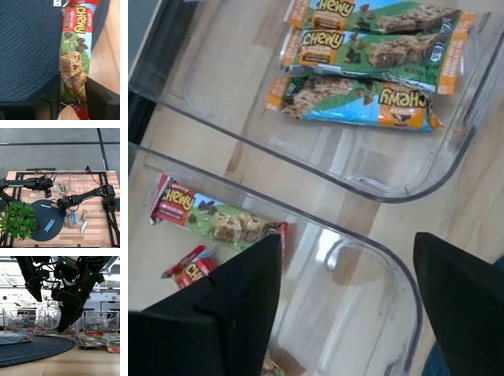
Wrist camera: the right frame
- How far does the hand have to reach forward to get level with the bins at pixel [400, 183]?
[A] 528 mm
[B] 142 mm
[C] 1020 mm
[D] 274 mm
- [B]
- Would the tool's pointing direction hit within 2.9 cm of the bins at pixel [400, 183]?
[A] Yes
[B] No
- [B]
